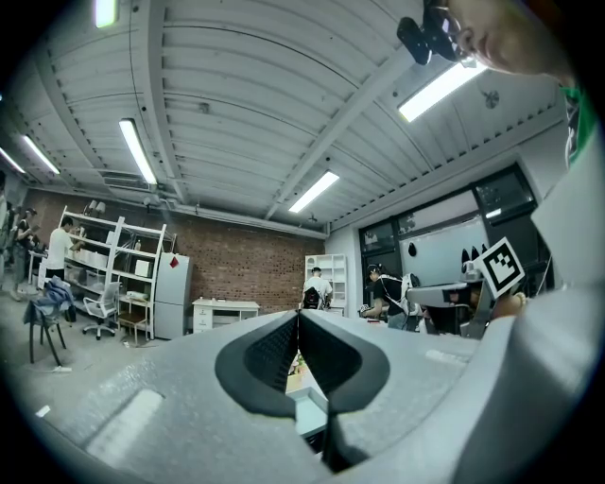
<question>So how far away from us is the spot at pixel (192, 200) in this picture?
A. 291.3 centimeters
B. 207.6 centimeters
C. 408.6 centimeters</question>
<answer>A.</answer>
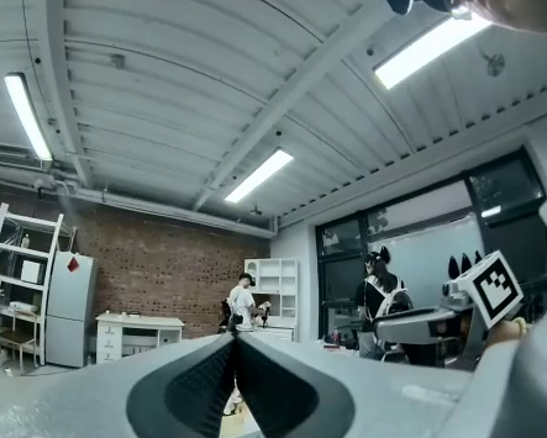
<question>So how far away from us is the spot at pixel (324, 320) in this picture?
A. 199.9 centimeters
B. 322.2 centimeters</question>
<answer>B.</answer>
